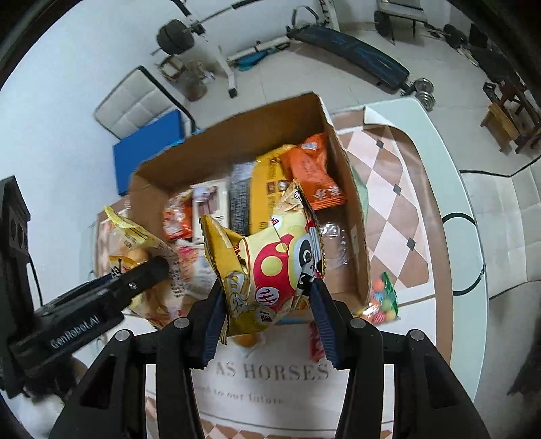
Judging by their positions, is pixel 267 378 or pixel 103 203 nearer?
pixel 267 378

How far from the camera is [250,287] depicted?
10.4 cm

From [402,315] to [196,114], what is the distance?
199.3 centimetres

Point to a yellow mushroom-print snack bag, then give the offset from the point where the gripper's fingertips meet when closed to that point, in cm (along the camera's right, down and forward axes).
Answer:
(274,267), offset (0.2, -1.7, -2.4)

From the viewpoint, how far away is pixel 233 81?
144.7cm

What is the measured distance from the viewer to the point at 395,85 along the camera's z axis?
88.0 cm

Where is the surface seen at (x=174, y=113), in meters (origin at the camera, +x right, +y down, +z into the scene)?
(-0.450, -0.555, 0.803)

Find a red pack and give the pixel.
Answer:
[316,341]

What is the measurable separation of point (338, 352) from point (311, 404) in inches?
12.92

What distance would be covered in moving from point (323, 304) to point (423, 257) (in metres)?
0.262

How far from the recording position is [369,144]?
0.998ft

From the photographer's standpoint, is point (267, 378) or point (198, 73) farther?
point (198, 73)

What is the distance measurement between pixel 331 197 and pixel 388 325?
0.209 m

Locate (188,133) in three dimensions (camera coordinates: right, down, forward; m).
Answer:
(-0.394, -0.476, 0.893)

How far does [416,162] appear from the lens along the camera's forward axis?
10.61 inches

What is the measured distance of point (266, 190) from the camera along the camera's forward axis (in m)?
0.296

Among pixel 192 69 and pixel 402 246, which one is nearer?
pixel 402 246

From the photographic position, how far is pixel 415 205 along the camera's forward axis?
265 millimetres

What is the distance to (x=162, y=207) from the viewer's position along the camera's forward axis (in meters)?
0.363
